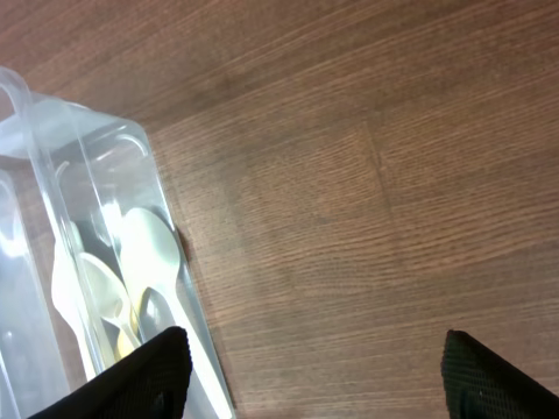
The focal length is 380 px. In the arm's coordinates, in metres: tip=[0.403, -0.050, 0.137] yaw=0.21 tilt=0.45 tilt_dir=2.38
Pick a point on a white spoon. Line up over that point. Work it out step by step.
White spoon: at (107, 289)
Going straight down, the gripper lands at: (379, 250)
Error right in the image ≈ -0.203 m
Error up in the image ≈ -0.039 m
Image right, in the arm's axes = (cos(yaw), sin(yaw)) = (cos(0.21), sin(0.21)) = (0.978, 0.208)
Image up, in the arm's axes = (-sin(yaw), cos(yaw)) = (-0.208, 0.978)
Move = error right · image right + error up · image up = -0.203 · (0.978, 0.208) + (-0.039) · (-0.208, 0.978) = (-0.190, -0.080) m
Goal = tip + move = (0.403, -0.050) + (-0.190, -0.080) = (0.213, -0.130) m
Length of the move = √((-0.190)² + (-0.080)²) = 0.206 m
Lined up to begin with (within 0.02 m)? 0.206 ≥ 0.02, so no
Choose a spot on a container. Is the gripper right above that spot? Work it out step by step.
Container: at (51, 164)
Going straight down, the gripper lands at: (379, 250)
Error right in the image ≈ -0.267 m
Error up in the image ≈ 0.057 m
Image right, in the arm's axes = (cos(yaw), sin(yaw)) = (cos(0.21), sin(0.21)) = (0.978, 0.208)
Image up, in the arm's axes = (-sin(yaw), cos(yaw)) = (-0.208, 0.978)
Move = error right · image right + error up · image up = -0.267 · (0.978, 0.208) + 0.057 · (-0.208, 0.978) = (-0.273, 0.000) m
Goal = tip + move = (0.403, -0.050) + (-0.273, 0.000) = (0.130, -0.050) m
Length of the move = √((-0.273)² + 0.000²) = 0.273 m
Lined up (within 0.02 m)? 0.273 ≥ 0.02, so no
